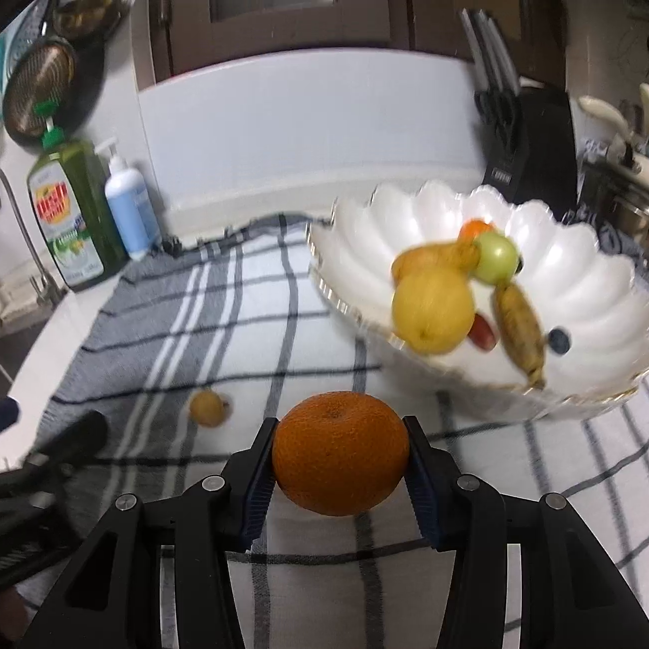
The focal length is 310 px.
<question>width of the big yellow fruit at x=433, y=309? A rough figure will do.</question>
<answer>about 52 mm</answer>
